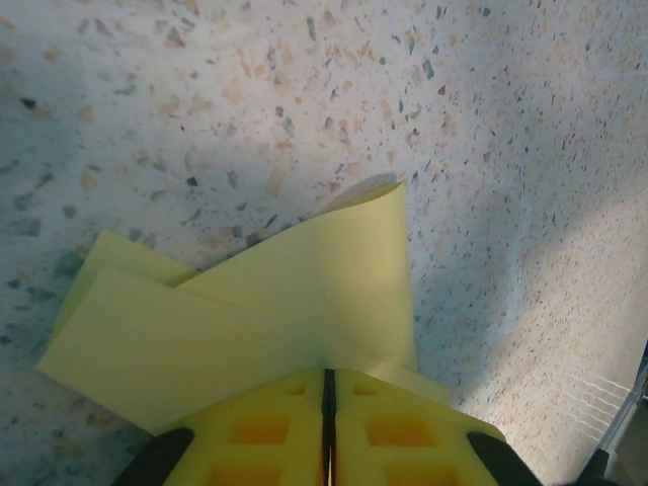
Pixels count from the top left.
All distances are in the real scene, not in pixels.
line length the spot at x=553, y=177 to the spot at x=118, y=230 = 16.2 centimeters
the spot at x=495, y=166 depth from viewpoint = 12.5 centimeters
more distant of the spot at x=553, y=177 / the spot at x=291, y=62 = the spot at x=553, y=177
the spot at x=118, y=230 camera range = 5.7 centimeters
closest between the spot at x=194, y=272 and the spot at x=598, y=29 = the spot at x=194, y=272
distance from camera to the spot at x=170, y=51 = 5.6 centimeters
distance between the spot at x=170, y=51 and the spot at x=598, y=29 = 17.3 centimeters
